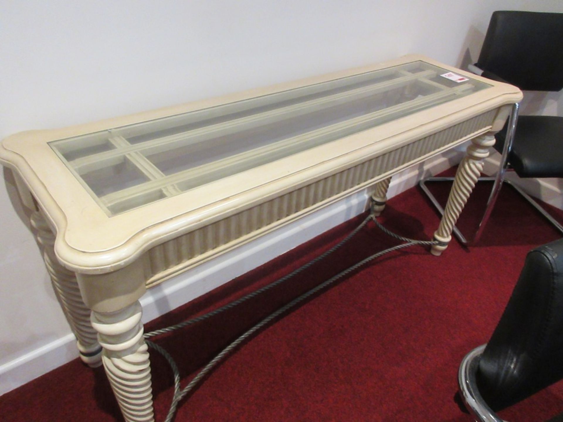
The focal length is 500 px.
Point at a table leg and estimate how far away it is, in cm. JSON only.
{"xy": [67, 294], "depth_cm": 126.9}
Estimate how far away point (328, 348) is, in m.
1.592
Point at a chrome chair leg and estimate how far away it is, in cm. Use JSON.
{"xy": [494, 189], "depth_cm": 189.9}
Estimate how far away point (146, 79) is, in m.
1.245
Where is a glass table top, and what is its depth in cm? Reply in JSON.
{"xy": [245, 132], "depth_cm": 124.0}
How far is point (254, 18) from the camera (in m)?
1.340
